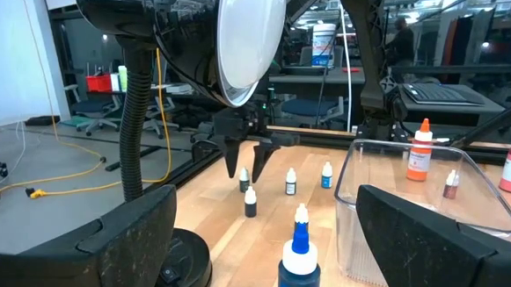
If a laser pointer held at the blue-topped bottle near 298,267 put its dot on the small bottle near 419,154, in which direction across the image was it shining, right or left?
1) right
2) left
1
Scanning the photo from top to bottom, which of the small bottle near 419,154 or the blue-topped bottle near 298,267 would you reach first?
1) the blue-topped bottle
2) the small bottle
2
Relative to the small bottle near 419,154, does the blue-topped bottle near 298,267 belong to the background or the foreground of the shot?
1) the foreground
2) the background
1
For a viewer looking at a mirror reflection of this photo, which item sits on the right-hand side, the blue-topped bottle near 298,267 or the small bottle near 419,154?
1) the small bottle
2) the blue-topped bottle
2
